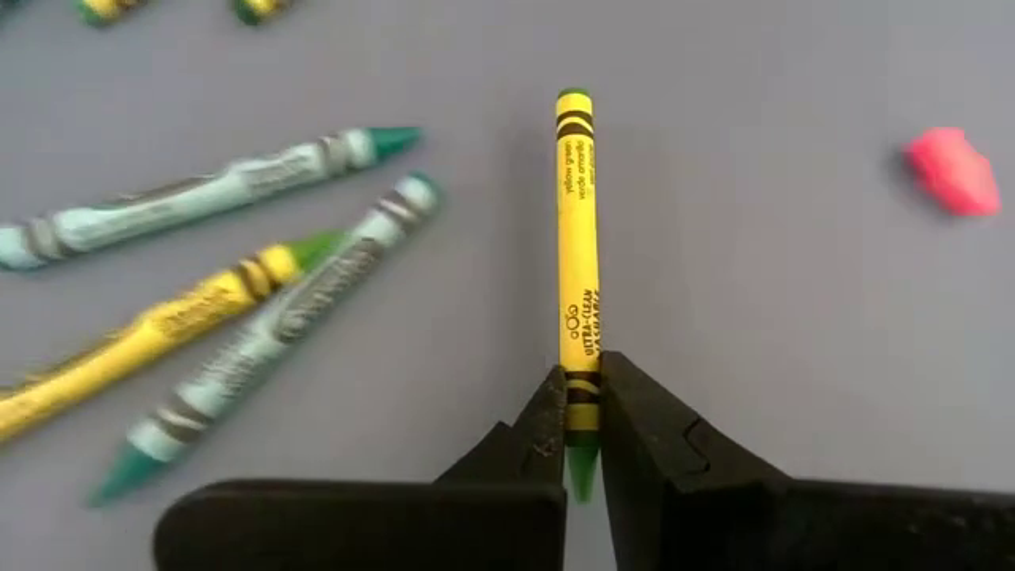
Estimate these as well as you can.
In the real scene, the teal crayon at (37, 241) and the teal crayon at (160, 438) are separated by 0.05 meters, point to point.
